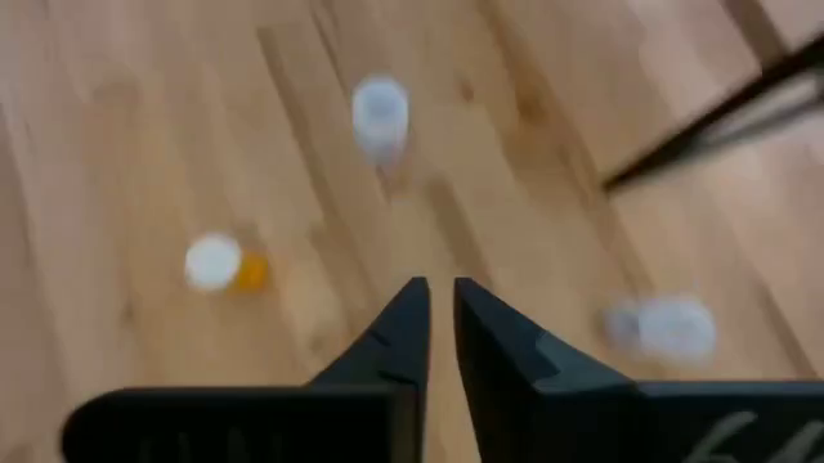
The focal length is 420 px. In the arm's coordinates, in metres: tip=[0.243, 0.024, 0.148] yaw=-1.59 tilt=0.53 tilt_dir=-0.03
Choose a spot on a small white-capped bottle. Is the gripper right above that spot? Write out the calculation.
Small white-capped bottle: pixel (662, 327)
Where the gripper would land: (426, 303)
Gap right in the image ≈ 0.125 m
Gap up in the image ≈ -0.013 m
Image right, in the arm's axes = (cos(yaw), sin(yaw)) = (cos(-1.59), sin(-1.59)) = (-0.019, -1.000)
Image up, in the arm's axes = (-sin(yaw), cos(yaw)) = (1.000, -0.019)
Move = gap right × image right + gap up × image up = 0.125 × (-0.019, -1.000) + (-0.013) × (1.000, -0.019) = (-0.015, -0.125) m
Target = tip + move = (0.243, 0.024) + (-0.015, -0.125) = (0.228, -0.101) m
Length of the move = √((-0.015)² + (-0.125)²) = 0.126 m
Lined up (within 0.02 m)? 0.126 ≥ 0.02, so no
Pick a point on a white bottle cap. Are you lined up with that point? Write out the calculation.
White bottle cap: pixel (379, 98)
Where the gripper would land: (426, 303)
Gap right in the image ≈ -0.028 m
Gap up in the image ≈ 0.112 m
Image right, in the arm's axes = (cos(yaw), sin(yaw)) = (cos(-1.59), sin(-1.59)) = (-0.019, -1.000)
Image up, in the arm's axes = (-sin(yaw), cos(yaw)) = (1.000, -0.019)
Move = gap right × image right + gap up × image up = -0.028 × (-0.019, -1.000) + 0.112 × (1.000, -0.019) = (0.113, 0.026) m
Target = tip + move = (0.243, 0.024) + (0.113, 0.026) = (0.356, 0.050) m
Length of the move = √(0.113² + 0.026²) = 0.116 m
Lined up (within 0.02 m)? 0.116 ≥ 0.02, so no
